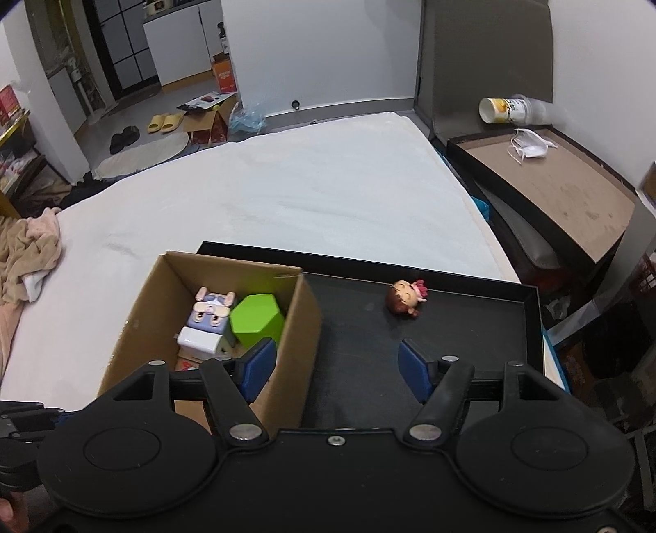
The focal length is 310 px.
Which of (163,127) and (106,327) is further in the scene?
(163,127)

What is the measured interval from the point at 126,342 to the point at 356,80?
4.913 feet

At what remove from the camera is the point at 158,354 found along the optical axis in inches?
10.19

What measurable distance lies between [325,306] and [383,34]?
1.40m

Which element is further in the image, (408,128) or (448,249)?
(408,128)

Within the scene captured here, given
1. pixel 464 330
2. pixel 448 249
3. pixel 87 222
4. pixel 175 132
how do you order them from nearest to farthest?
pixel 464 330 < pixel 448 249 < pixel 87 222 < pixel 175 132

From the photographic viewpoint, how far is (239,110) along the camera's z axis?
4.023 ft

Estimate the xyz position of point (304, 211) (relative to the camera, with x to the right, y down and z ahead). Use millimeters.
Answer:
(-45, -84, 418)

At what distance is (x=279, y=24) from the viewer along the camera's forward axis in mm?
978

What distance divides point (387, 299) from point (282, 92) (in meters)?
1.34

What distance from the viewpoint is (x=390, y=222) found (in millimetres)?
395

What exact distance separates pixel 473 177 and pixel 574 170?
0.30 meters

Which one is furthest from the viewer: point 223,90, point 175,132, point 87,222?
point 223,90

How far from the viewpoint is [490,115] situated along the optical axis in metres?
0.55

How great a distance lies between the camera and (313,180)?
453 mm

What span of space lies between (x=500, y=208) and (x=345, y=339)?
329 mm

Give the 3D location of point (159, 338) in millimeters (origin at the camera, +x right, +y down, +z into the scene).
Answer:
(-175, 66, 260)

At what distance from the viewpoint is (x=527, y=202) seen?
386mm

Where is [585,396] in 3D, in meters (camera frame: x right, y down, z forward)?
(0.596, 0.298, 0.505)

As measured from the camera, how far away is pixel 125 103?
200.3cm

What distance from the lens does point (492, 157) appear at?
0.51 m

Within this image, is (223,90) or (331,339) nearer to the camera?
(331,339)

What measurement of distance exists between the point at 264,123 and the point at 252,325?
123.4 cm
